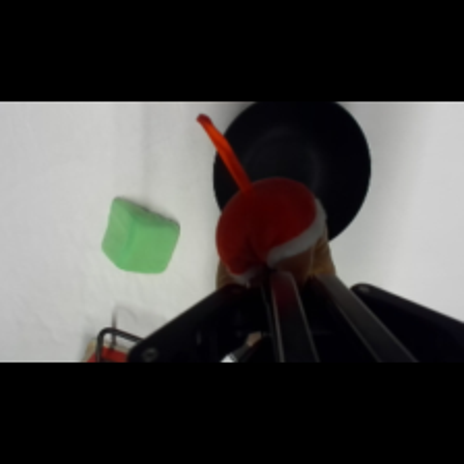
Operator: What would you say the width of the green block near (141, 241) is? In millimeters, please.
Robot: 91 millimeters wide.
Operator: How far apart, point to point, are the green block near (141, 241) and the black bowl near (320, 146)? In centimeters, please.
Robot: Looks like 26 centimeters.
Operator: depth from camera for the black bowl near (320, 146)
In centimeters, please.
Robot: The camera is 32 centimeters from the black bowl near (320, 146).
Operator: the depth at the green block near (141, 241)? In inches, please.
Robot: Roughly 13 inches.
